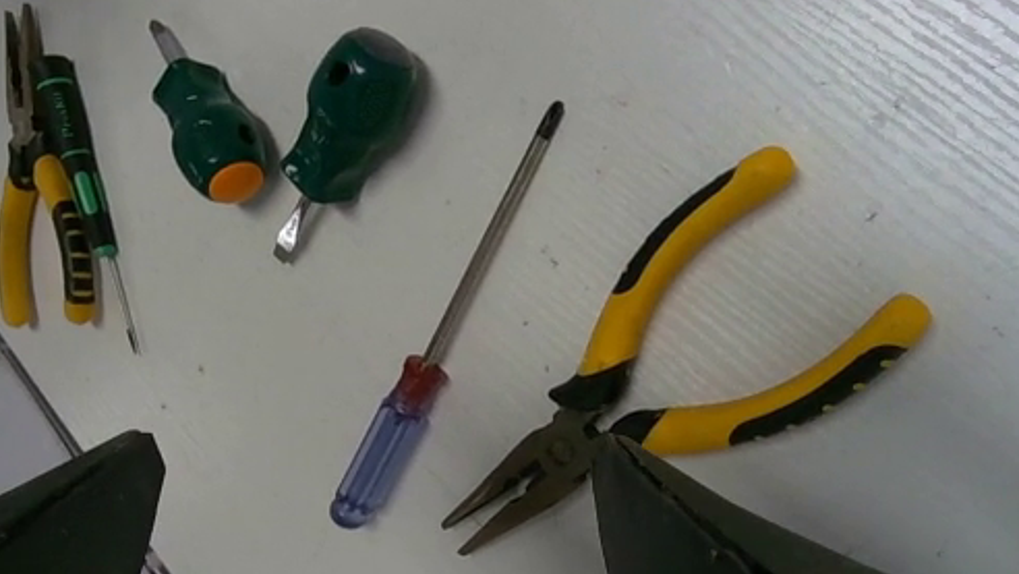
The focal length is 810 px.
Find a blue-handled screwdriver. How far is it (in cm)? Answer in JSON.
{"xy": [398, 423], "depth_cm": 29.5}
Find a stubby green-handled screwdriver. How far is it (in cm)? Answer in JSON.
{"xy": [365, 90], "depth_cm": 26.4}
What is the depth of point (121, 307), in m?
0.396
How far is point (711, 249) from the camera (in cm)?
23.5
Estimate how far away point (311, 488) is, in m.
0.338
